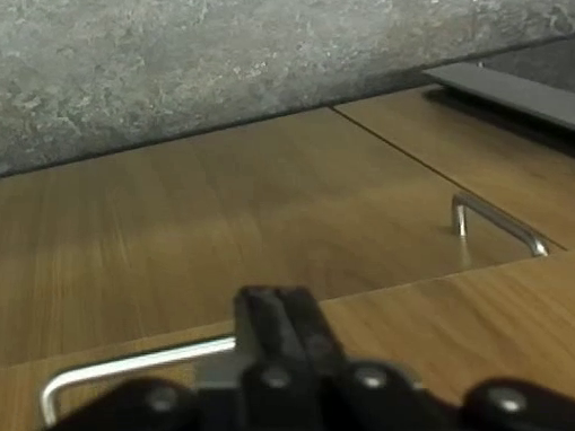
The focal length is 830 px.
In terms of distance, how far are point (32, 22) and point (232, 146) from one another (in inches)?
12.54

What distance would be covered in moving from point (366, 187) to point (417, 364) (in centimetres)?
36.4

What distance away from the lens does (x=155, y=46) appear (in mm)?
1007

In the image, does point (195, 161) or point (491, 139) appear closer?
point (491, 139)

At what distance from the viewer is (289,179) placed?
0.710m

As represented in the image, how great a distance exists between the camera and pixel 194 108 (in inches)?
40.89

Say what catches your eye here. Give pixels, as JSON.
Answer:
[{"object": "drawer handle", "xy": [132, 364]}]

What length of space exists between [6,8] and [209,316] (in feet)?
2.089

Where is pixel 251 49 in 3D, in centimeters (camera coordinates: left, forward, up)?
(4.6, 103.4, 20.5)

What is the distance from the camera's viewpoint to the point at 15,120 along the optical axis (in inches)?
39.16

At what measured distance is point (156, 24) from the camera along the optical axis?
100.1 cm

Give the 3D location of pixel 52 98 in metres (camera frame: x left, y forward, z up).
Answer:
(0.289, 0.997, 0.146)

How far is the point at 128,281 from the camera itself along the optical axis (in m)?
0.552

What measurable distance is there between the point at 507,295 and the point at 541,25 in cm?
83.3

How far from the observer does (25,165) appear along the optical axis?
1.013 metres

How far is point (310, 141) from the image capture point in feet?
2.688

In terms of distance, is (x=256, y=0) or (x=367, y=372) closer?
(x=367, y=372)

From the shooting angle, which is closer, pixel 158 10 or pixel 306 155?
pixel 306 155
